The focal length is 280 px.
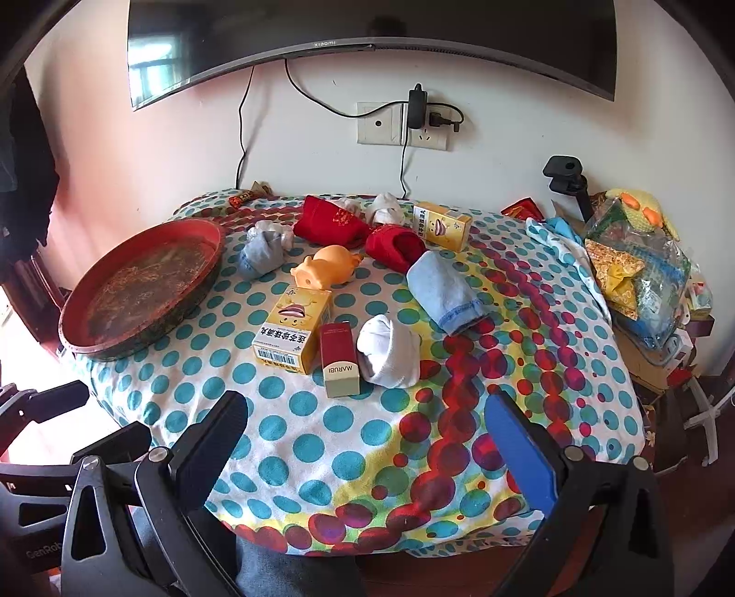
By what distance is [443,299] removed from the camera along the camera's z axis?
0.921 ft

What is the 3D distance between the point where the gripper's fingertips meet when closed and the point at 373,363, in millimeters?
95

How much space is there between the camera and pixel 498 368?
0.812 feet

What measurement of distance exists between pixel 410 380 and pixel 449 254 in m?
0.233

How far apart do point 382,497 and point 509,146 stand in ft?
1.852

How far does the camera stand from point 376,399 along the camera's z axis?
0.755ft

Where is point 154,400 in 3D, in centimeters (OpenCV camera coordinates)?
(-21.0, 8.7, 21.3)

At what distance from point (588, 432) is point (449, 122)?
0.486 metres

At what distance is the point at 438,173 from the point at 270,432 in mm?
509

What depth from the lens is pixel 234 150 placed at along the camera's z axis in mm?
508

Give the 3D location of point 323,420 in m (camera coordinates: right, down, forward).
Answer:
(-0.034, 0.088, 0.216)

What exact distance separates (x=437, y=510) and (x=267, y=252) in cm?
32.9

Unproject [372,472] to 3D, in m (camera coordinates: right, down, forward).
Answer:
(0.005, 0.117, 0.184)

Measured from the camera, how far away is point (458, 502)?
0.544ft

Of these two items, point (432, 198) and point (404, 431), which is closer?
point (404, 431)

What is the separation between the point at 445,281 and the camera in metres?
0.291

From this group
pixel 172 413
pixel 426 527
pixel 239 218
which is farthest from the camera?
pixel 239 218

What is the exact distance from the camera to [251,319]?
0.979 ft

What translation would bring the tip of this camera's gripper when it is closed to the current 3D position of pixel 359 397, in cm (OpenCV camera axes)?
(-0.6, 3.5, 10.3)

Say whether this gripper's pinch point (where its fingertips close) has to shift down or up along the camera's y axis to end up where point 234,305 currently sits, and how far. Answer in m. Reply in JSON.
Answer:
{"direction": "up", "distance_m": 0.045}

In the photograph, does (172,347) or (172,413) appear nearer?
(172,413)

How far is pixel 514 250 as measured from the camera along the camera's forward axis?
1.337ft

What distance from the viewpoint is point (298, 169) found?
20.77 inches

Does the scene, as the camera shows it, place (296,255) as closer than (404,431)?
No

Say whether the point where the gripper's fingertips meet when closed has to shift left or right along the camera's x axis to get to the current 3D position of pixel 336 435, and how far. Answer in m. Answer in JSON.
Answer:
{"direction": "left", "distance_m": 0.024}

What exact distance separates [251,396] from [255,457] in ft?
0.191

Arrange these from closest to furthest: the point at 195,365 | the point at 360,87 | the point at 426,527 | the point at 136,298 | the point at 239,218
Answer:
the point at 426,527
the point at 195,365
the point at 136,298
the point at 360,87
the point at 239,218
